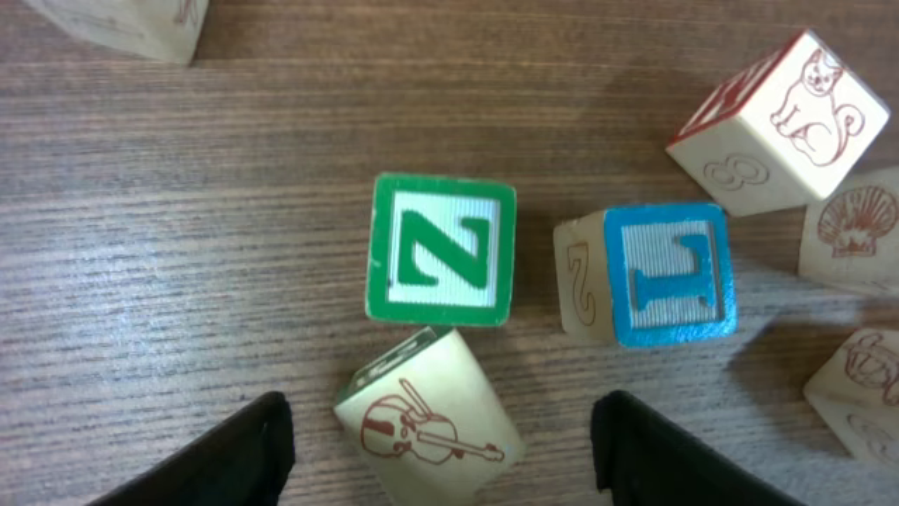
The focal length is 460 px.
1. is it lined up with the cube at pixel 644,274 within 1.2 in or not
Answer yes or no.
no
2. Along the approach vector, what's the offset from the TCP to the cube at pixel 644,274?
0.7 in
